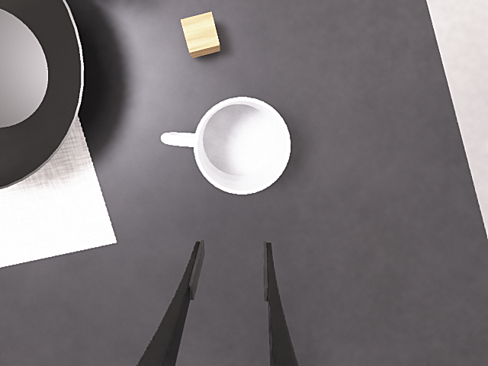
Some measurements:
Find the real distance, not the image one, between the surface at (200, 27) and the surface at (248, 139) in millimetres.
129 mm.
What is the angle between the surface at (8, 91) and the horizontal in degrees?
0 deg.
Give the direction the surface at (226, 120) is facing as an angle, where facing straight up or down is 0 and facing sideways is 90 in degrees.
0 deg.
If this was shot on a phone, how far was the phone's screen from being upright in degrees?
78 deg.
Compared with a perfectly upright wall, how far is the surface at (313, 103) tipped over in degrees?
90 deg.
